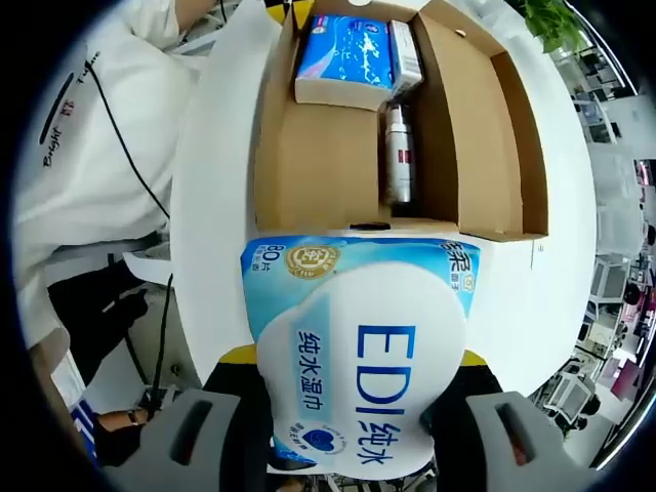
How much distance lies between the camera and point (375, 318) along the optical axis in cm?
6.1

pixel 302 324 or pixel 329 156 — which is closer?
pixel 302 324

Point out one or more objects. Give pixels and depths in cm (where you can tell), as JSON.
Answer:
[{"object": "box", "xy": [318, 164], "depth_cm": 21.9}, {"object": "green plant", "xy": [554, 21]}]

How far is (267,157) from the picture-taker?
15.8cm

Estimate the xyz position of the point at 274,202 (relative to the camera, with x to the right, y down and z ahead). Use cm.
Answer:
(-6.9, -4.6, 19.8)

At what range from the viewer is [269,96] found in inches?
5.40

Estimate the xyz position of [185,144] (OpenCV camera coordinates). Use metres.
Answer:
(-0.207, -0.137, 0.196)

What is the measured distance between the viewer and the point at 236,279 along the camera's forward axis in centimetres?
22.3

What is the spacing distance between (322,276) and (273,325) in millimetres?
24

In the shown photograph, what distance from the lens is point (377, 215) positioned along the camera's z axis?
23.2cm

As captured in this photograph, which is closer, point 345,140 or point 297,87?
point 297,87

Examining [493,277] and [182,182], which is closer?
[182,182]

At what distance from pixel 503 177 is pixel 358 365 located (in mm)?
237

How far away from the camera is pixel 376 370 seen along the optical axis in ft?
0.20

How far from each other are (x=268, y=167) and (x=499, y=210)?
22.6cm

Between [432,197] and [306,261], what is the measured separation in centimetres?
15.4

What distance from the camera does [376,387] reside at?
60 mm

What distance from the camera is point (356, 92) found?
0.18 m
